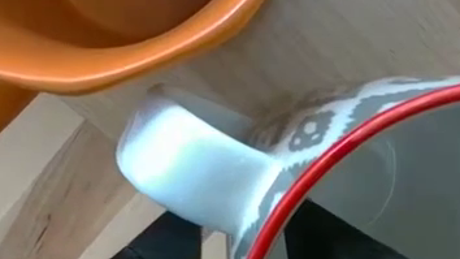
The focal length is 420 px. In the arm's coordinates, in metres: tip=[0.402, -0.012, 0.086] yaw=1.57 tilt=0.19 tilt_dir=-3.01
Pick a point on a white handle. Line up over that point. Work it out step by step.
White handle: at (189, 164)
Spot straight below the gripper: (249, 213)
Gap right in the picture ≈ -0.013 m
Gap up in the picture ≈ 0.020 m
Picture right, in the arm's axes = (cos(yaw), sin(yaw)) = (cos(1.57), sin(1.57)) = (0.001, 1.000)
Picture up, in the arm's axes = (-sin(yaw), cos(yaw)) = (-1.000, 0.001)
Move = gap right * picture right + gap up * picture up = -0.013 * (0.001, 1.000) + 0.020 * (-1.000, 0.001) = (-0.020, -0.013) m
New position = tip + move = (0.402, -0.012) + (-0.020, -0.013) = (0.382, -0.025) m
Length of the move = sqrt((-0.020)^2 + (-0.013)^2) = 0.024 m
Lined up before moving (within 0.02 m)? 0.024 >= 0.02, so no
